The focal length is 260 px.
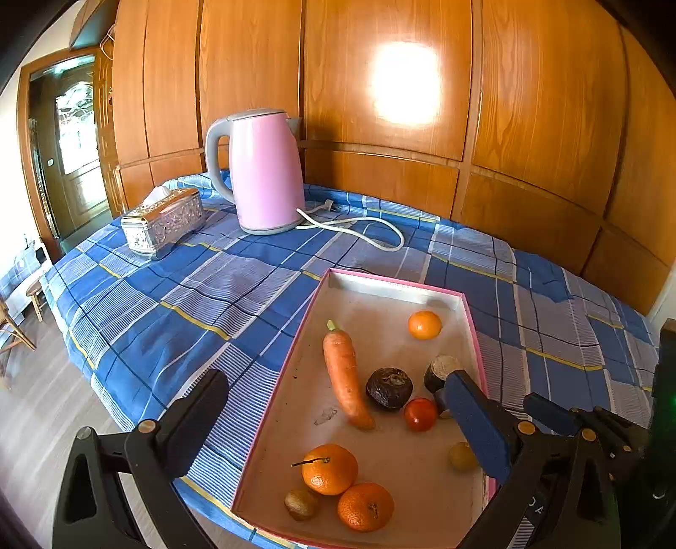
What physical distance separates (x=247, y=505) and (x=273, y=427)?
74 mm

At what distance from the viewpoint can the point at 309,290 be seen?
348mm

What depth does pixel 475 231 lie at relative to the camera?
49.5 centimetres

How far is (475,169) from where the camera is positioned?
44.3 centimetres

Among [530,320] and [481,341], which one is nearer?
[481,341]

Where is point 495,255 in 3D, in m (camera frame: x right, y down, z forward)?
(0.312, -0.076, 0.436)

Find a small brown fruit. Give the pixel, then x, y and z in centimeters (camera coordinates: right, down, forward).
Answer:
(301, 504), at (-2.3, 13.8, 12.9)

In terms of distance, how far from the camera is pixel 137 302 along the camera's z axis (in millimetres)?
322

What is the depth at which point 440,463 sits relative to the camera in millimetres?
172

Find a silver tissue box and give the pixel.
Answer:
(163, 222)

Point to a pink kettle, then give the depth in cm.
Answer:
(265, 171), 41.3 cm

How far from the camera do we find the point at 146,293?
13.31 inches

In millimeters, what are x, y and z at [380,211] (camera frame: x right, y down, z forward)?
(101, -188, 562)

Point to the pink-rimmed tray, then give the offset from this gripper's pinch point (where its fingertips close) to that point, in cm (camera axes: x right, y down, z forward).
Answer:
[393, 281], offset (7.4, -5.1, 19.8)

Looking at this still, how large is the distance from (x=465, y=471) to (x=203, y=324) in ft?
1.056

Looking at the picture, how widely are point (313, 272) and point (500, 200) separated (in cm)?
42.6

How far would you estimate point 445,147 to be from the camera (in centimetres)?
43.9

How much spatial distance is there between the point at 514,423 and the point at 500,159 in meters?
0.538

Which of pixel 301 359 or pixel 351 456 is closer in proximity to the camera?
pixel 351 456

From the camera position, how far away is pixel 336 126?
49.7 centimetres

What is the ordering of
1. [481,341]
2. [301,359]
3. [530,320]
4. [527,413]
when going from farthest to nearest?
1. [530,320]
2. [481,341]
3. [301,359]
4. [527,413]
